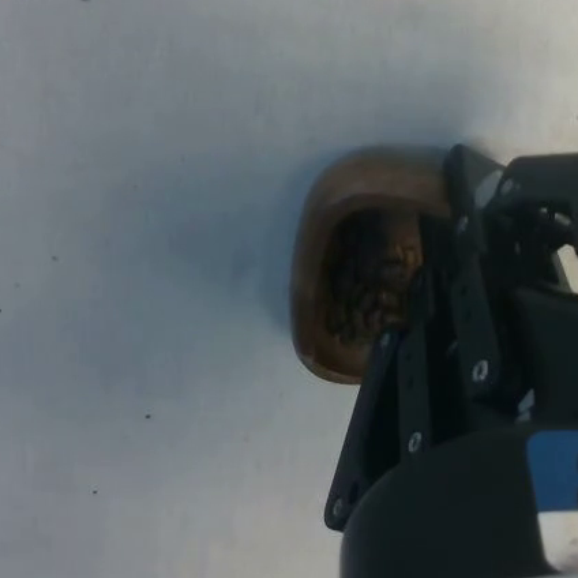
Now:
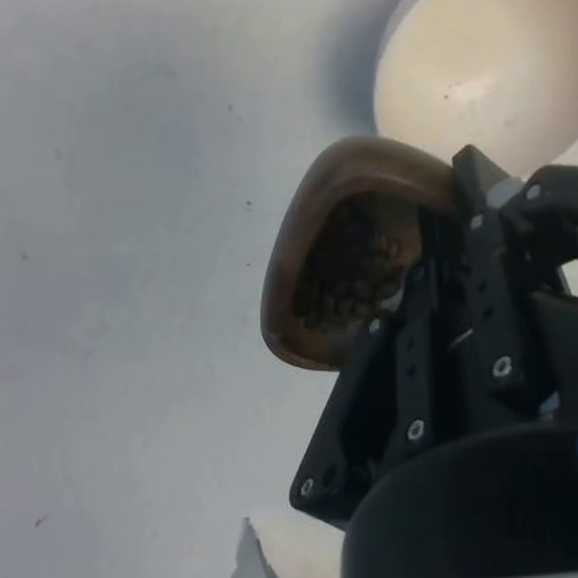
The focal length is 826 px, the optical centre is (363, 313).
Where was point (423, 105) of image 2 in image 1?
out of view
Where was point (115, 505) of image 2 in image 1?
out of view
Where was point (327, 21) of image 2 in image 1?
out of view
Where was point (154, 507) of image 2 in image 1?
out of view
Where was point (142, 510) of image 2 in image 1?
out of view
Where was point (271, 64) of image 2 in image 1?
out of view
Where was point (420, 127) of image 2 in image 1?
out of view
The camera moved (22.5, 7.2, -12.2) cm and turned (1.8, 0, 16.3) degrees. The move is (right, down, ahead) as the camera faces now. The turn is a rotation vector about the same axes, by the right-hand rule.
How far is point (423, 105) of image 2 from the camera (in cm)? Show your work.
In image 1: out of view, so can't triangulate
Depth by eye ≈ 43.2 cm
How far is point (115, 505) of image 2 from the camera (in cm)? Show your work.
In image 1: out of view, so can't triangulate
Depth by eye ≈ 63.0 cm
